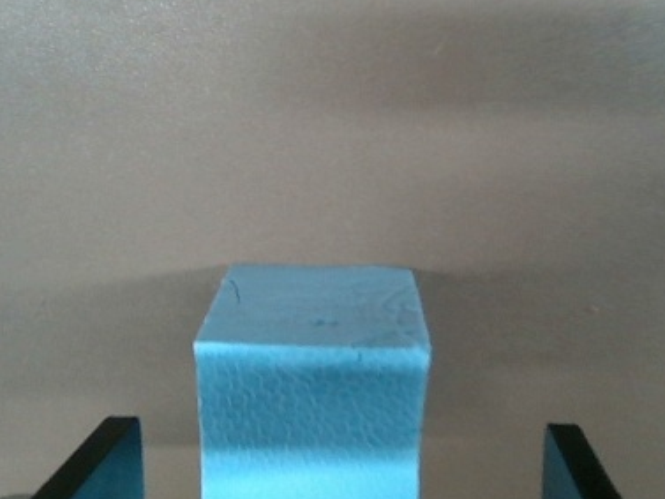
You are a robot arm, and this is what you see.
- sideways and up-down TCP shift to the light blue block: Left by 0.008 metres, up by 0.005 metres
- the light blue block depth estimate: 0.171 metres
